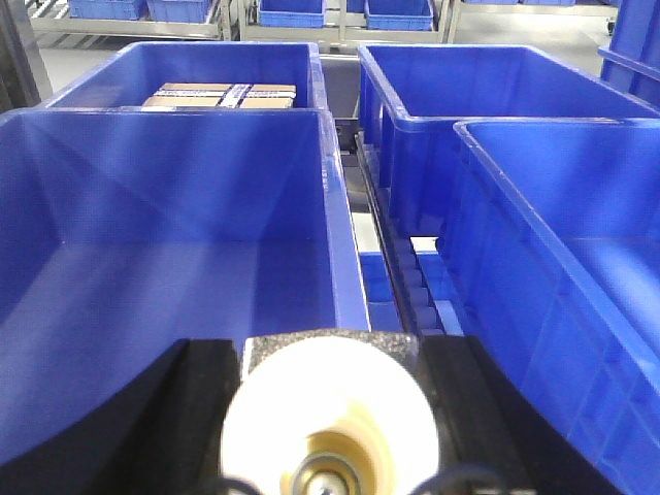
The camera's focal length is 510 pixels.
What's the camera depth reading for the point at <430, 418>? Reply in plain English.
=> From the lens, the point at <430, 418> is about 4 inches away.
Locate the white disc and estimate the distance from the camera (inches).
=> <330, 417>, 4 inches
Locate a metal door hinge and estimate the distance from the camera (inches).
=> There isn't a metal door hinge in this view.
How far back from the lens is the point at <324, 217>? Reply in plain English.
=> As far as I can tell, the point at <324, 217> is 16 inches from the camera.
